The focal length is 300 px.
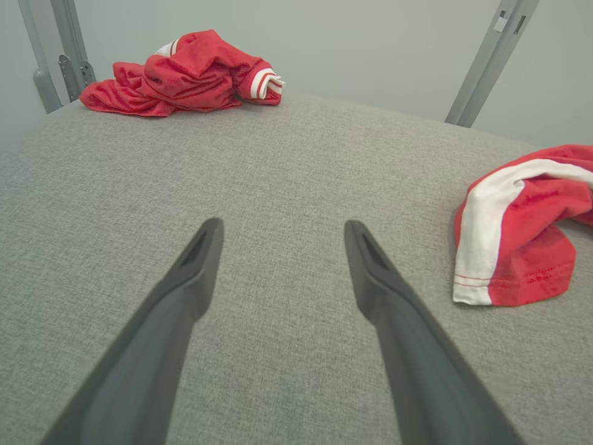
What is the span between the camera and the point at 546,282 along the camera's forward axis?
0.217 m

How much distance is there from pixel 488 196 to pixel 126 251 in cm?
25.4

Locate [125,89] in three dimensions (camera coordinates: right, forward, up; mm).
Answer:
(-191, 316, 148)

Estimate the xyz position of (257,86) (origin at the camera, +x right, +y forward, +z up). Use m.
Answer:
(-0.045, 0.337, 0.156)

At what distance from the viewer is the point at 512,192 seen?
22.0 centimetres

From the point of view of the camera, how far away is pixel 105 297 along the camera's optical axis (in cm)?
17.4

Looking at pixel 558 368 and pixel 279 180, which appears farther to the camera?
pixel 279 180

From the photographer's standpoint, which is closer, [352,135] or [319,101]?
[352,135]

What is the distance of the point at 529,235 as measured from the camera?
0.201 metres

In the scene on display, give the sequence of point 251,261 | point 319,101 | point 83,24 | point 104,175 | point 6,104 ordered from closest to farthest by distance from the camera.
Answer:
point 251,261
point 104,175
point 319,101
point 6,104
point 83,24

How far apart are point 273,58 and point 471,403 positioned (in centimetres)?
77.8

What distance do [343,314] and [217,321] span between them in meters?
0.077

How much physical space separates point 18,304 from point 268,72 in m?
0.333

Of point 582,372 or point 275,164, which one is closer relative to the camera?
point 582,372

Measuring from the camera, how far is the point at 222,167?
0.267 m

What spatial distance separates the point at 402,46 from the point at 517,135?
14.36 inches

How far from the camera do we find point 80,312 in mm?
167

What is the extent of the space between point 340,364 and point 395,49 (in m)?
0.698

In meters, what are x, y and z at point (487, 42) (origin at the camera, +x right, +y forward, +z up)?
(0.400, 0.634, 0.378)

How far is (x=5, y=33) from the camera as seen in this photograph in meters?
0.555

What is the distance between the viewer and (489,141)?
1.343 feet

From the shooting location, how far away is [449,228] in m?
0.251

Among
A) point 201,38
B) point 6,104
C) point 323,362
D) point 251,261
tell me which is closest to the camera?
point 323,362
